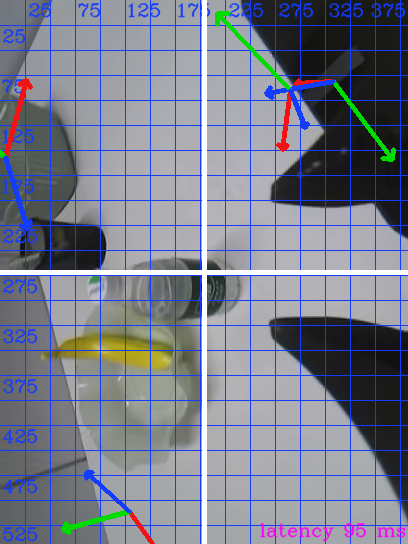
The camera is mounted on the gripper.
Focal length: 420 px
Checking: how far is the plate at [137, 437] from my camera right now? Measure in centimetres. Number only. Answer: 53.6
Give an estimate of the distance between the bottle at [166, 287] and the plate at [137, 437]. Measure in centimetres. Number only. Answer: 25.0
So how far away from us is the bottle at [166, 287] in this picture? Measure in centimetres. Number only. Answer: 38.7
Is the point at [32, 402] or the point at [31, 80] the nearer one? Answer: point at [32, 402]
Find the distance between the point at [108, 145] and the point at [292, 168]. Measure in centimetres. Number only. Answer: 59.4
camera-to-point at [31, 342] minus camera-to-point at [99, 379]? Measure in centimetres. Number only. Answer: 13.3
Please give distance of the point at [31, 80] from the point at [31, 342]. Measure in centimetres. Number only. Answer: 52.5
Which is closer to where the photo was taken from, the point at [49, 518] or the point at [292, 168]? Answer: point at [292, 168]
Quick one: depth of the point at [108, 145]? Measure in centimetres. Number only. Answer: 65.2
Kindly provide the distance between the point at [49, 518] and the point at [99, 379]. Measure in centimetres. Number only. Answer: 20.6
